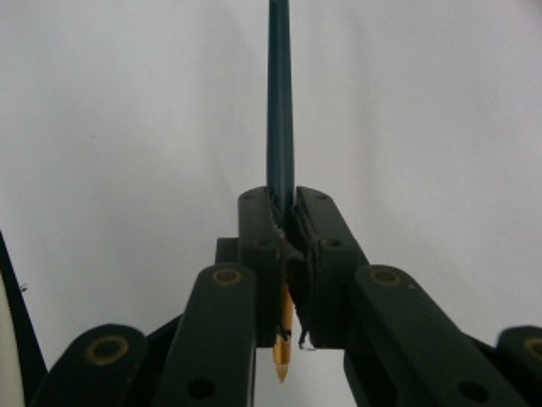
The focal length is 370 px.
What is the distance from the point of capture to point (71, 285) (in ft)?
0.55

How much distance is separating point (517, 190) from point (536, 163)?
15 mm

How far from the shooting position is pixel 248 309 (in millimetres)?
60

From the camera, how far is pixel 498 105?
0.18 m

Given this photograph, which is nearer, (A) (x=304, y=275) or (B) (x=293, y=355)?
(A) (x=304, y=275)

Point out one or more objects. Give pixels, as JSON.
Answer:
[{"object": "dark pencil", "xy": [280, 102]}]

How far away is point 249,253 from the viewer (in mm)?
75

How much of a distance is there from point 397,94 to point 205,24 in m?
0.10

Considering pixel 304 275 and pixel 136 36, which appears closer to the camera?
pixel 304 275

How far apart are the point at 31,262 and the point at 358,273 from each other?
16.5cm

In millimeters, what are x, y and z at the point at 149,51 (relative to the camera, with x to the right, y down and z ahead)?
(-61, -77, 182)

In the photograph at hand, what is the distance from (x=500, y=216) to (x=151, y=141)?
16.5 centimetres

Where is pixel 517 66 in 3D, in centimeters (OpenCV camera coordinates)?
(11.6, -6.4, 18.0)

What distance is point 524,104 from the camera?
178 mm

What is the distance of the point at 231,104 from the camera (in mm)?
179

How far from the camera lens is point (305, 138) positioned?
0.578 feet

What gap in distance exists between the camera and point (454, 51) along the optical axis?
18.1cm

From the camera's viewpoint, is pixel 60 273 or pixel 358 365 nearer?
pixel 358 365
